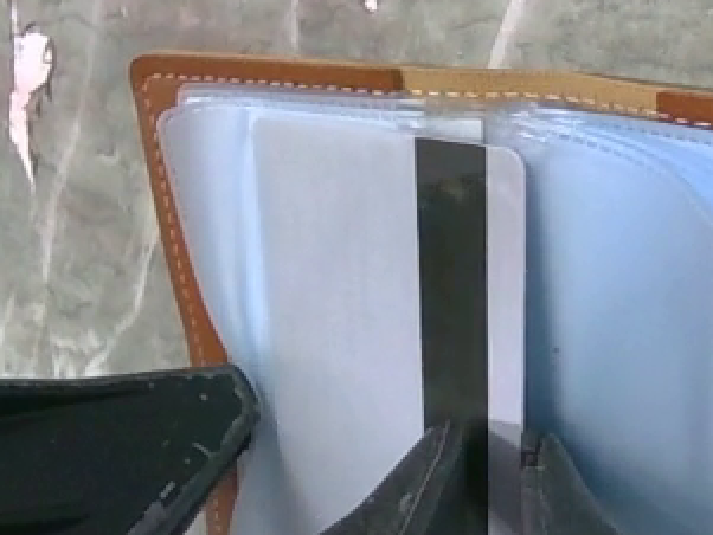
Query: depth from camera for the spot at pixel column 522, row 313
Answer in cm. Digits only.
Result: 13.9
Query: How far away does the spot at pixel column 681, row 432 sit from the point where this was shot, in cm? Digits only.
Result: 12.8
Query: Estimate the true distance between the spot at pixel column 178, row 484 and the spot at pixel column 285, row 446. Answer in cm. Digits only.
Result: 1.9
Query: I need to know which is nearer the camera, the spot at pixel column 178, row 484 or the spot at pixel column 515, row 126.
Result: spot at pixel column 515, row 126
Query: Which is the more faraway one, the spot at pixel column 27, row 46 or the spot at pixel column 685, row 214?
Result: spot at pixel column 27, row 46
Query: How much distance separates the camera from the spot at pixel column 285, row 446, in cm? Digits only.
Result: 18.4
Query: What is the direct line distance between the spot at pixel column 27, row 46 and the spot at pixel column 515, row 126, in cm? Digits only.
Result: 12.4
